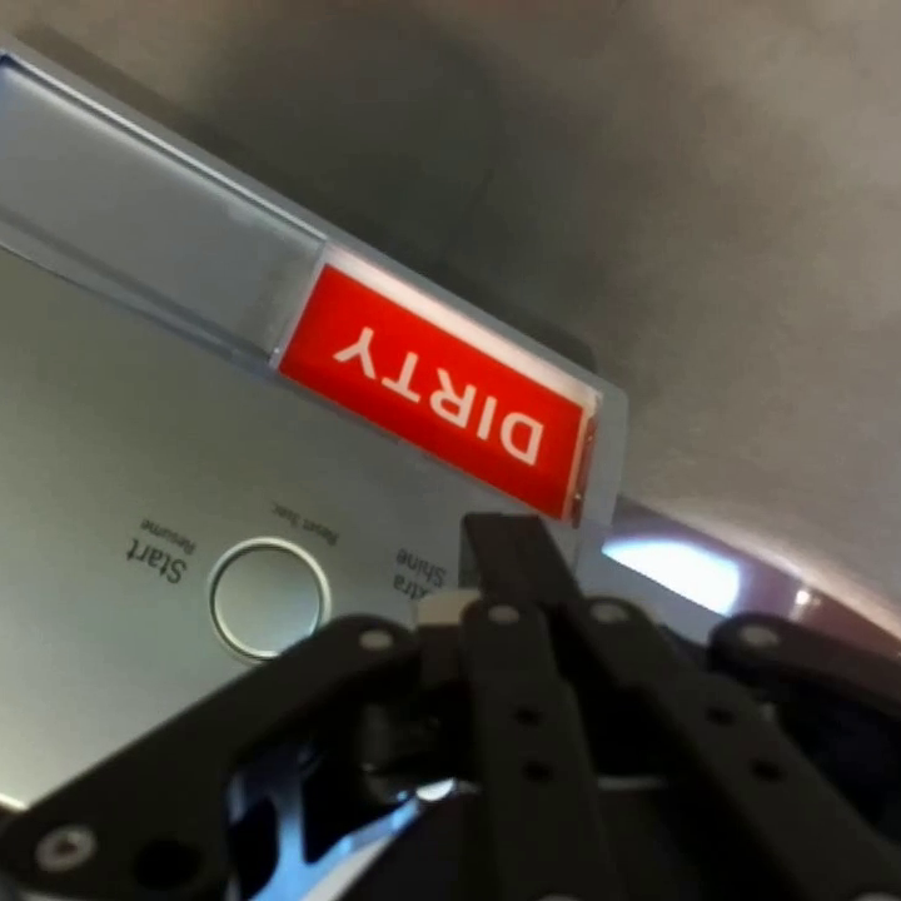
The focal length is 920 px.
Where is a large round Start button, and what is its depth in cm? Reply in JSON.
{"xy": [268, 583], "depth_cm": 17.2}
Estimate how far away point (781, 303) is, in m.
0.888
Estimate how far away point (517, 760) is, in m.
0.090
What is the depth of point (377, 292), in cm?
21.9
